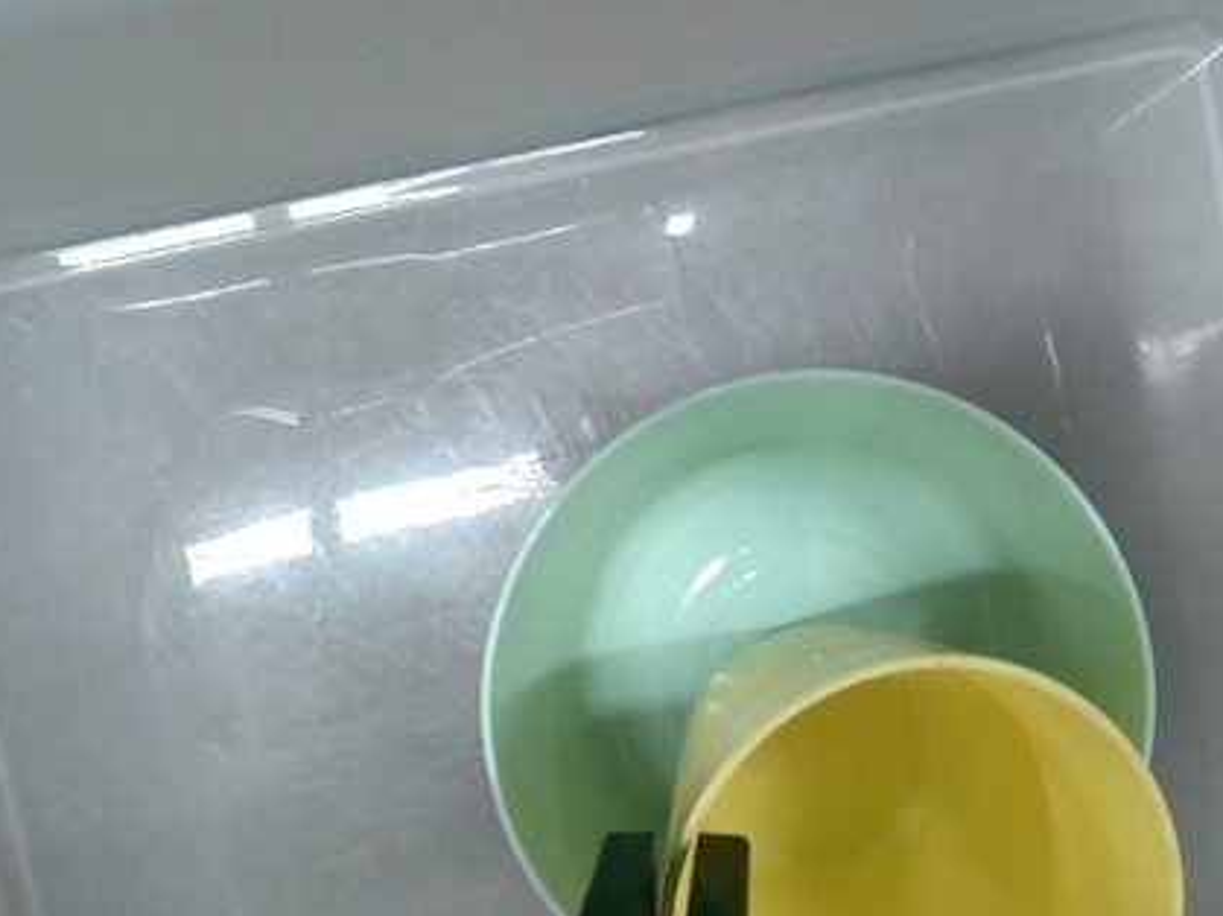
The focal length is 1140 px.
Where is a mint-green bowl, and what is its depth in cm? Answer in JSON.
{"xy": [774, 503], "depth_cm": 25.1}
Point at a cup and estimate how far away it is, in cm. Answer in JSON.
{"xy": [950, 818], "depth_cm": 22.1}
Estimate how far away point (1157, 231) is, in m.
0.248
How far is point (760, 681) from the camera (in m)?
0.192
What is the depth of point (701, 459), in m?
0.247
